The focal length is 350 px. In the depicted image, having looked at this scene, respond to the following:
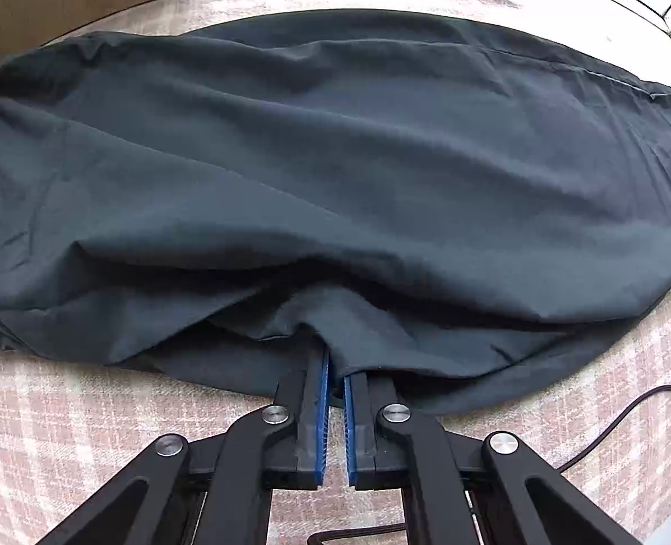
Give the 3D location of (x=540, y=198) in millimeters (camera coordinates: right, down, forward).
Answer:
(121, -42, 175)

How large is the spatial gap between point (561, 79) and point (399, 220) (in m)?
0.219

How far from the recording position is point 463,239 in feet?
0.538

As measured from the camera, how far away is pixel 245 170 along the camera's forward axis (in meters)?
0.162

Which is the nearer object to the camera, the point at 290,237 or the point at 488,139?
the point at 290,237

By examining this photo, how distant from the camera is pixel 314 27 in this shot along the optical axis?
19.0 centimetres

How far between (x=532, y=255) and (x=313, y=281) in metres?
0.120

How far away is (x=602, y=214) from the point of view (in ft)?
0.599

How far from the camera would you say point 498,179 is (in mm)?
171

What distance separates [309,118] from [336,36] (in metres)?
0.084

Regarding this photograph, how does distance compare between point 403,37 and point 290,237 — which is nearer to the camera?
point 290,237

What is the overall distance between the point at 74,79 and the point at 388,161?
229 millimetres

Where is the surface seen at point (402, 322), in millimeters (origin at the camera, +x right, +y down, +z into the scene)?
(29, 22, 147)

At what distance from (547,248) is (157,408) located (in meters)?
0.222

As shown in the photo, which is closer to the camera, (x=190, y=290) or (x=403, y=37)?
(x=190, y=290)

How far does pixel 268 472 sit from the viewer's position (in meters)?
0.067

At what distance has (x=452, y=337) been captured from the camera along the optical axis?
0.148 metres

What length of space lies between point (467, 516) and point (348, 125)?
16.8cm

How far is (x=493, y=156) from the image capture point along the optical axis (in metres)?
0.175

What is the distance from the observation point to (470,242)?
16.4 cm

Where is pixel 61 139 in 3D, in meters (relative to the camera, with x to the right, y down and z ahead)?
(-0.167, -0.077, 0.148)
